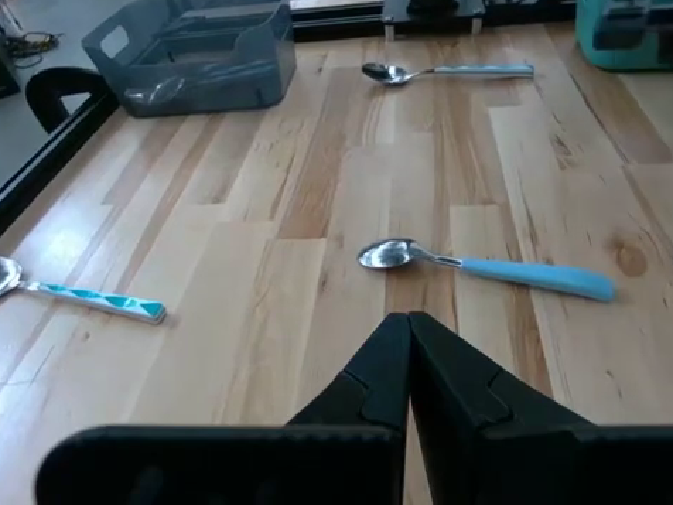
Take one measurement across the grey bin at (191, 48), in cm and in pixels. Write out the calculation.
True size ≈ 20.5 cm
Edges: (92, 61), (294, 46)
Size in the image = √((294 - 92)² + (61 - 46)²) = 203 px
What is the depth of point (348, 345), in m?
0.262
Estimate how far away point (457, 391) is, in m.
0.068
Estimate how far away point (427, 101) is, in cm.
45.3
